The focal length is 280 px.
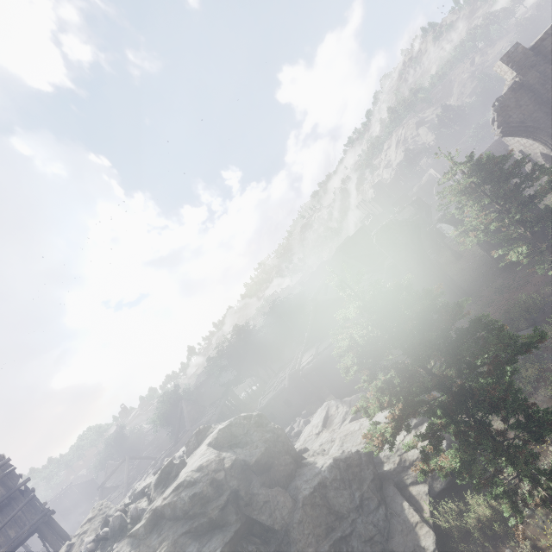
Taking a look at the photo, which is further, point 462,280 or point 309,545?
point 462,280

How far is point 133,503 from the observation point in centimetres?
1140

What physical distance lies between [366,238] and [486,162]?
27780 mm

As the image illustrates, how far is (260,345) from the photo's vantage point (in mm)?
47031

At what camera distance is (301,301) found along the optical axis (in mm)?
43594

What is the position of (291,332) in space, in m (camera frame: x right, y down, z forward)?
(2.39, 8.94, 43.69)

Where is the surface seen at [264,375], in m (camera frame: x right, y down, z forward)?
(-2.21, 18.87, 52.28)

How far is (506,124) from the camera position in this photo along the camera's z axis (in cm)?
1942

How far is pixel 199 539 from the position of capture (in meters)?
8.52

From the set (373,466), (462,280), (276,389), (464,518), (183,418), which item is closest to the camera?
(464,518)

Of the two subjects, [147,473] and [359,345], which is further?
[147,473]

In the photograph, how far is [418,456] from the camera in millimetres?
10133

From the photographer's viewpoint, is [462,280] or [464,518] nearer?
[464,518]

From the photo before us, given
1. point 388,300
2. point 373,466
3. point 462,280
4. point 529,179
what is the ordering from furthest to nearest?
point 462,280, point 529,179, point 373,466, point 388,300

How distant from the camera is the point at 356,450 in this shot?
11.5 meters

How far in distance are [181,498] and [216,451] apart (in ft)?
6.17

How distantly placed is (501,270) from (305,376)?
666 inches

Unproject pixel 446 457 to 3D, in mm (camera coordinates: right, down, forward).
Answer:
(4308, 4592, 6980)

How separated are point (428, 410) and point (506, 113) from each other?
23.0 meters

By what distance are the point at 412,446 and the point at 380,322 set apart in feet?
8.80

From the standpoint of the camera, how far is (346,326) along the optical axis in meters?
7.99

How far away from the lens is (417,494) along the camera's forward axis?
9.51 m

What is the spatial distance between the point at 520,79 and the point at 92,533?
35.4m
